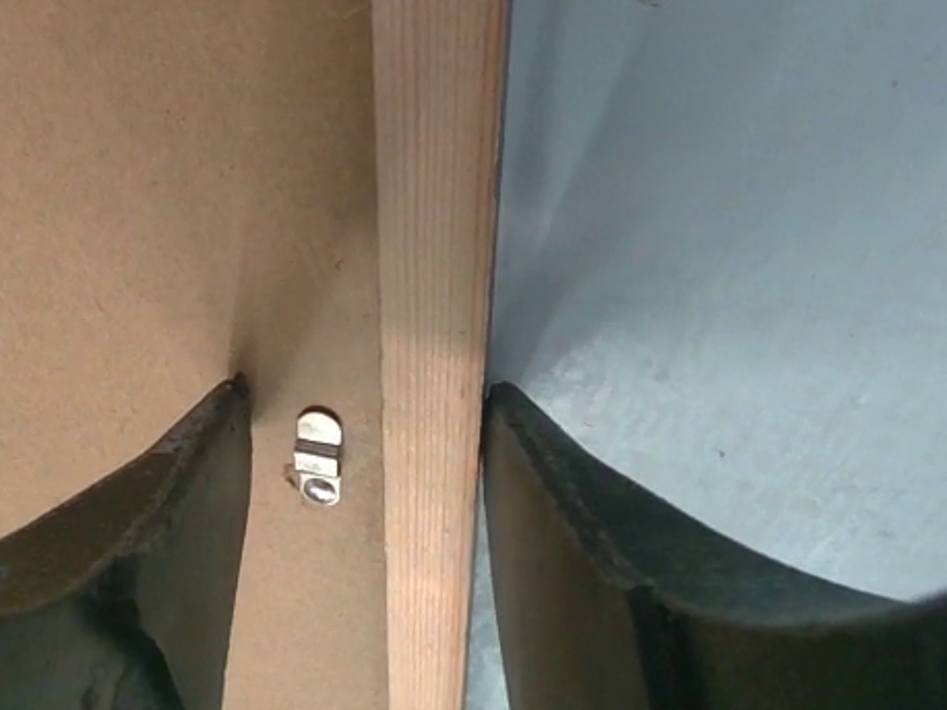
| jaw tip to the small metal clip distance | 2.5 cm |
